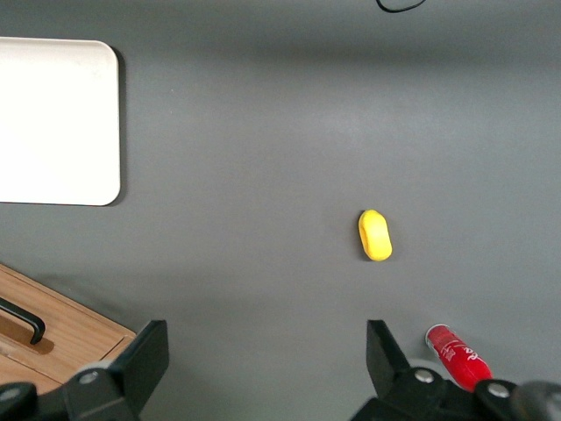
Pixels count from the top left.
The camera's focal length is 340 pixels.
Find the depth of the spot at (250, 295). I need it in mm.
591 millimetres, roughly.
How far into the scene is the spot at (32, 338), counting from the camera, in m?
Close to 0.471 metres.
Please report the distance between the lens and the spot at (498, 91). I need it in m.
It's 0.556 metres away.
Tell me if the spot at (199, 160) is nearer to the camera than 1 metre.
yes
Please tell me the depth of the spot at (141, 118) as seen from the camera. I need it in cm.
About 55.4 centimetres from the camera.
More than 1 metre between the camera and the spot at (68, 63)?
no
